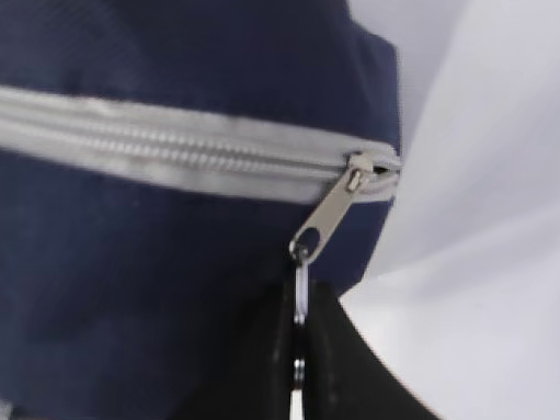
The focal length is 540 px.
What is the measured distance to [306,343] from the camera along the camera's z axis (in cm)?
10.0

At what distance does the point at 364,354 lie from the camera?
3.45 inches

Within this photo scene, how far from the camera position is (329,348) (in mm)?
89

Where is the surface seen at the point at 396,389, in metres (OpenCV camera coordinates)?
(0.016, 0.025, 0.076)

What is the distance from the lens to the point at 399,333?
0.246 m

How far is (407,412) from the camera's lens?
0.072 m

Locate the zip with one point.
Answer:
[147, 147]

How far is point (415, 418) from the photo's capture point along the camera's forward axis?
70 mm

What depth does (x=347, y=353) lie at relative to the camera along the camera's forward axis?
0.285 ft

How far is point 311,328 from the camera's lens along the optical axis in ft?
0.316
